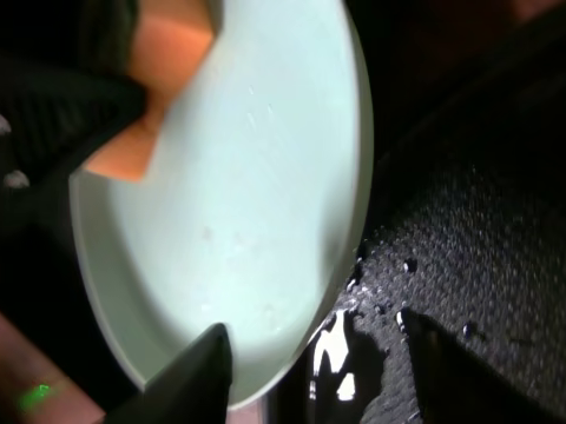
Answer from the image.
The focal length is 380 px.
### When you look at this photo, can you tell me which of the two, point (18, 351) or point (232, 152), is positioned farther away from the camera that took it?
point (18, 351)

### How far from the camera would you say point (120, 120) is (m)?
0.168 metres

### Camera-to-point (442, 362) range (m)?
0.068 metres

### camera to point (452, 378) distance pls
(in m)
0.066 metres

### distance camera point (559, 339)
(in m)
0.128 metres

### Find the real distance, not the image one, between point (452, 378) and point (120, 120). (in m)
0.158 metres

### Tell me how far into the scene point (495, 74) sits, measured from the camera. (in m)
0.119 metres

### Compute the norm of the vector from point (495, 74) to point (559, 339). (in m)
0.095 metres

